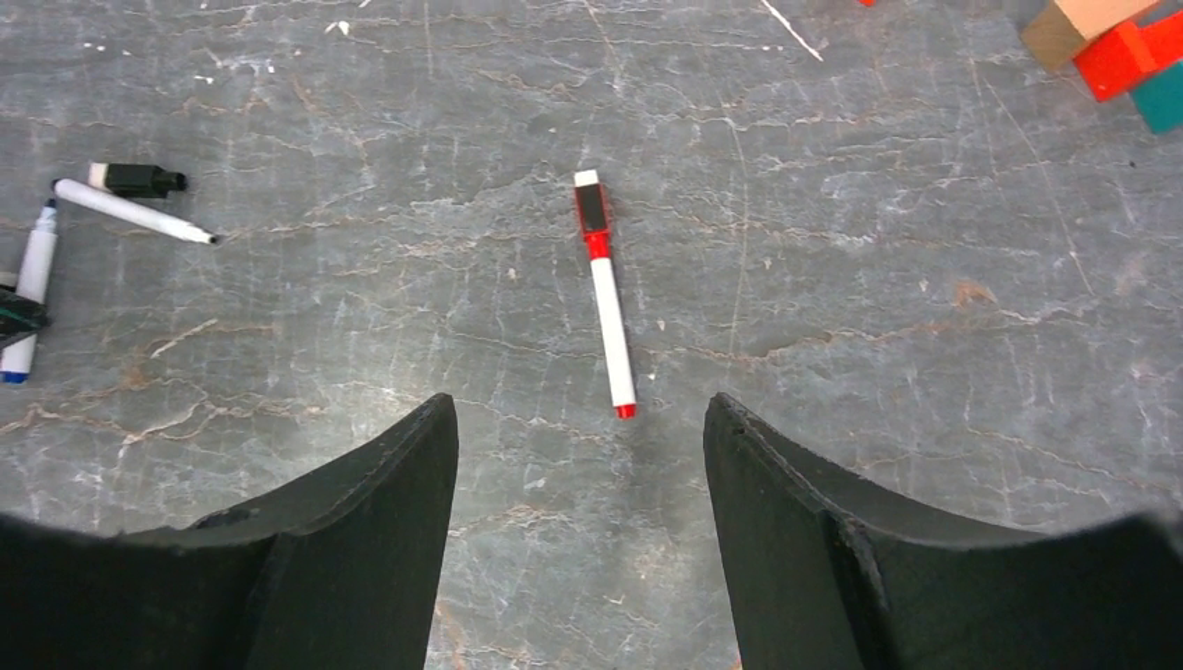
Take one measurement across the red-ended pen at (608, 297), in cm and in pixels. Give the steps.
True size ≈ 11.3 cm
Edges: (587, 170), (628, 418)
Size in the image = √((628 - 587)² + (418 - 170)²) = 251 px
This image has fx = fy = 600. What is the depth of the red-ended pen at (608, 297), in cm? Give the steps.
Distance from the camera = focal length · true size / size in the image = 600 · 11.3 / 251 = 27.0 cm
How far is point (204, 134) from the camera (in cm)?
29.4
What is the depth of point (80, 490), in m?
0.27
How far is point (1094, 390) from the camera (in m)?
0.27
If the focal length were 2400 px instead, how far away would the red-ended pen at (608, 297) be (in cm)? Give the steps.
Distance from the camera = focal length · true size / size in the image = 2400 · 11.3 / 251 = 108.0 cm
